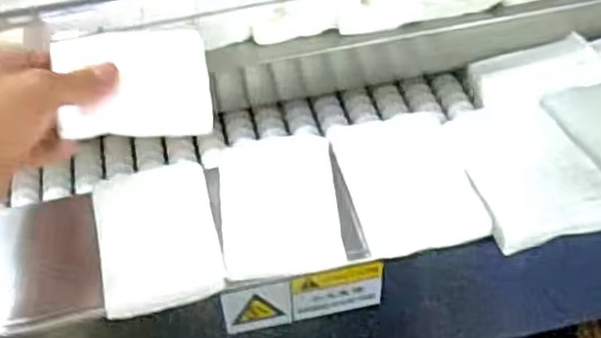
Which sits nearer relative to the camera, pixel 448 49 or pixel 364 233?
pixel 364 233

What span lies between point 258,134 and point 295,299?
19.0cm

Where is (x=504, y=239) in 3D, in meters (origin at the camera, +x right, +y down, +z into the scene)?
(0.121, 0.042, 0.446)

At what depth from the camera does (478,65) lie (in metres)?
0.62

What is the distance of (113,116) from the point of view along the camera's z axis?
45.2 centimetres

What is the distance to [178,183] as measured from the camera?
469 mm

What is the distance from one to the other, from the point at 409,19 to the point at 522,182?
0.19m

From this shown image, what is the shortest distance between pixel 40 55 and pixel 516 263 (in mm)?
928

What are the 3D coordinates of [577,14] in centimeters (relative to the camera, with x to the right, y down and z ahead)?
(23.4, -13.3, 62.6)

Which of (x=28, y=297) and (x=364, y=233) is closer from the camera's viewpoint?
(x=364, y=233)

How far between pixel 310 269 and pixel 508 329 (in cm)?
83.9

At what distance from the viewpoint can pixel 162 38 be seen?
48.7 cm

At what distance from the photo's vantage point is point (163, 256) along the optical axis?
1.424 ft

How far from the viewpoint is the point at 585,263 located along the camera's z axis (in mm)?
1133

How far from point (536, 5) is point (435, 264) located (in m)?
0.67

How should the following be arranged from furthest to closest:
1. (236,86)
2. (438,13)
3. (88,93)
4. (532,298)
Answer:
(532,298)
(236,86)
(438,13)
(88,93)

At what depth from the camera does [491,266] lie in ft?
3.93

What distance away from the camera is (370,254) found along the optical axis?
1.451 feet

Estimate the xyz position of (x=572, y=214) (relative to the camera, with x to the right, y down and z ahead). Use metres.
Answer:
(0.157, 0.026, 0.437)

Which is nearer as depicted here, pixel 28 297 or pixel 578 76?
pixel 28 297

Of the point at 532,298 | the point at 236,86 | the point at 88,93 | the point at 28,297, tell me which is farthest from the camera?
the point at 532,298

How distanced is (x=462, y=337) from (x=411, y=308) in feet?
0.29

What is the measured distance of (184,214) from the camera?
0.45 m
